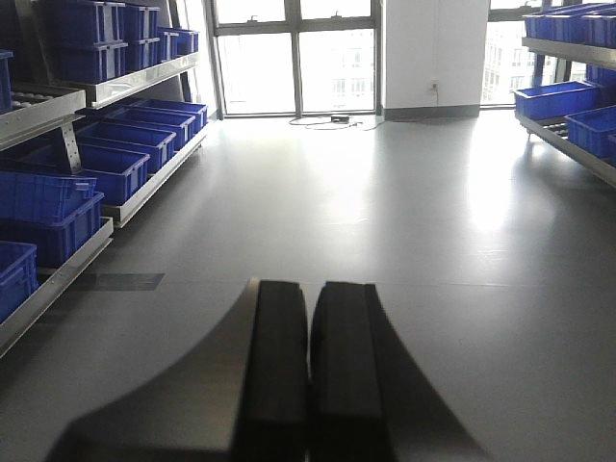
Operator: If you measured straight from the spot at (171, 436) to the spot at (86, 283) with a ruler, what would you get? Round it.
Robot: 211 centimeters.
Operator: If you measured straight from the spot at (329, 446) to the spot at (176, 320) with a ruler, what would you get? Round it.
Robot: 173 centimeters.
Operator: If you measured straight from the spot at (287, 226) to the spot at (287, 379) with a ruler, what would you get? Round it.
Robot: 231 centimeters.
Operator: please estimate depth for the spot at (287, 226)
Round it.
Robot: 240 centimeters.
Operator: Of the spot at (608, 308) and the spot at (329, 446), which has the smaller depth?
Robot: The spot at (329, 446).
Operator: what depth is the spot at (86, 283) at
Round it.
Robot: 197 centimeters.
